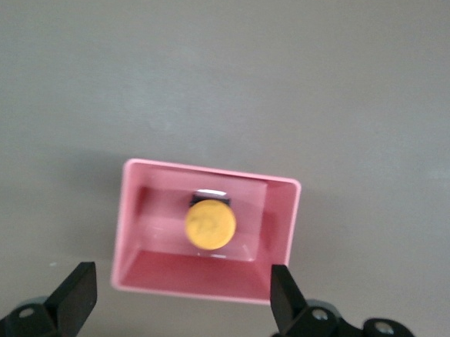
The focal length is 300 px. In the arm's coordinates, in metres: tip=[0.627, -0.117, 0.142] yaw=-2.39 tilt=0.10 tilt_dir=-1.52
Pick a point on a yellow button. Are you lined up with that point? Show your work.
Yellow button: at (210, 223)
Going straight down, the gripper lands at: (185, 237)
Error right in the image ≈ 0.019 m
Error up in the image ≈ 0.011 m
Image right, in the arm's axes = (cos(yaw), sin(yaw)) = (cos(-2.39), sin(-2.39)) = (-0.731, -0.683)
Image up, in the arm's axes = (-sin(yaw), cos(yaw)) = (0.683, -0.731)
Move = error right · image right + error up · image up = 0.019 · (-0.731, -0.683) + 0.011 · (0.683, -0.731) = (-0.006, -0.021) m
Goal = tip + move = (0.627, -0.117) + (-0.006, -0.021) = (0.621, -0.138) m
Distance to move = √((-0.006)² + (-0.021)²) = 0.022 m
Lined up (within 0.02 m)? 0.022 ≥ 0.02, so no
